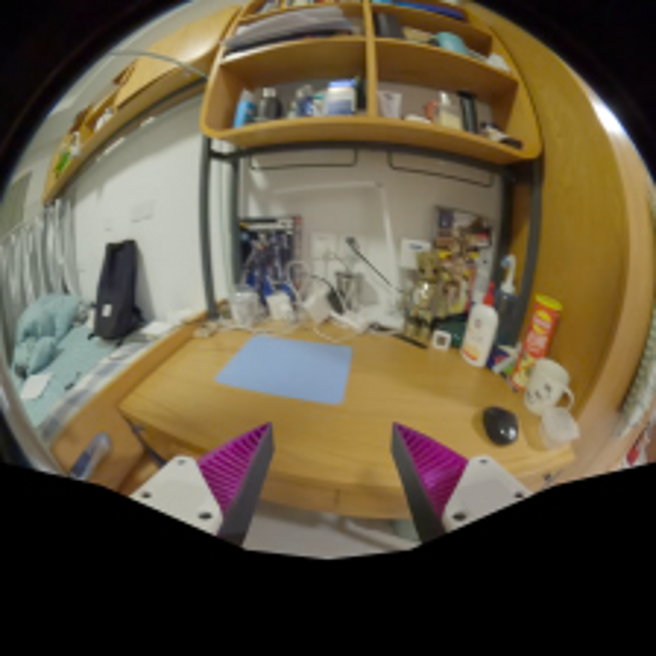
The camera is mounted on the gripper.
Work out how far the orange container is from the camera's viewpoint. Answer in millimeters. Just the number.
385

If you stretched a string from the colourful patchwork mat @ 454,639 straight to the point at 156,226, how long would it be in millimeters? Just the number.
colourful patchwork mat not found

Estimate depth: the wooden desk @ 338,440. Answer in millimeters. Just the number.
378

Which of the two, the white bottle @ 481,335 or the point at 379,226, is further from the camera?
point at 379,226

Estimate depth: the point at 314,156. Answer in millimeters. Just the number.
667

